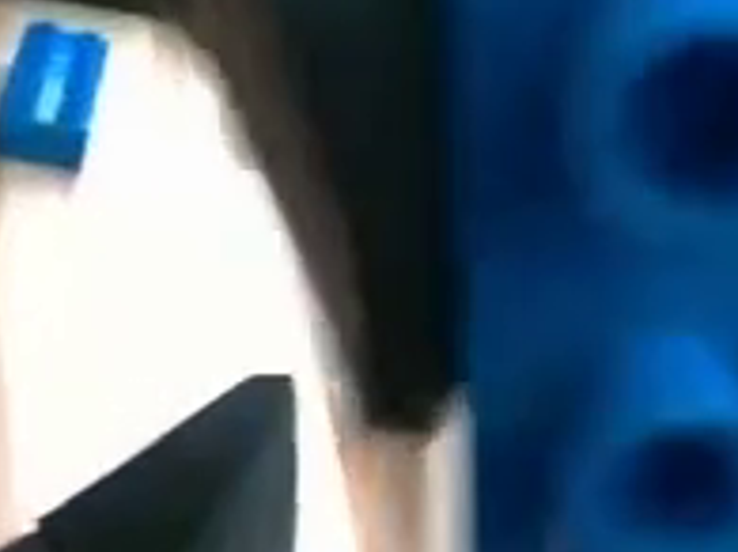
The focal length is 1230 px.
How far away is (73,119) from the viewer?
0.437 meters

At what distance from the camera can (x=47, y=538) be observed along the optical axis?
0.075 m

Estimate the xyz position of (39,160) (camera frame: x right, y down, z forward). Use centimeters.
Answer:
(-11.6, -4.1, 44.0)

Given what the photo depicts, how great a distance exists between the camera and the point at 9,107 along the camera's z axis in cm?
43.3

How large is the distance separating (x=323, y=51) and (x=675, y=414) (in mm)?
25

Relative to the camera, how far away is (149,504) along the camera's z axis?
0.080 metres

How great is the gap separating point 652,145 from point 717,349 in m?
0.010

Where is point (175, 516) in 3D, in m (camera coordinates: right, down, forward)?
(-0.012, 0.015, 0.078)

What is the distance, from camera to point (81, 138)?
0.437 m

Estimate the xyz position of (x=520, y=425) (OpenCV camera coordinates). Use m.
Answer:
(0.007, 0.007, 0.055)

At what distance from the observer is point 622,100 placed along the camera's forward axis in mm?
45

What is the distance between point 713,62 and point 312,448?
0.342m

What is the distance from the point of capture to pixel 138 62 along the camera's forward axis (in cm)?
51.4

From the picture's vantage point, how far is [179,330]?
400 millimetres

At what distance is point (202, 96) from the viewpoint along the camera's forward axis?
508mm
